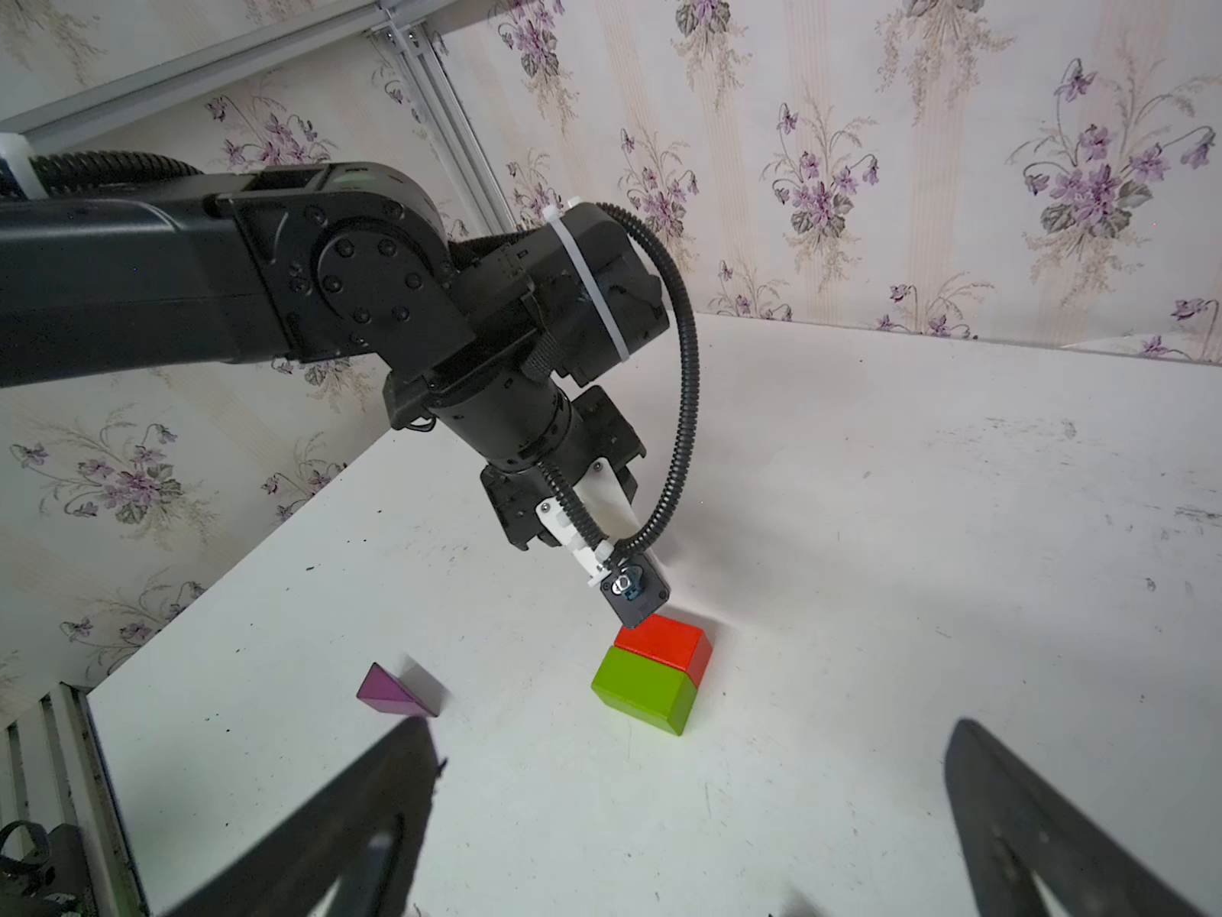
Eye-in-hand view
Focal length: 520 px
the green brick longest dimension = 66 mm
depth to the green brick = 335 mm
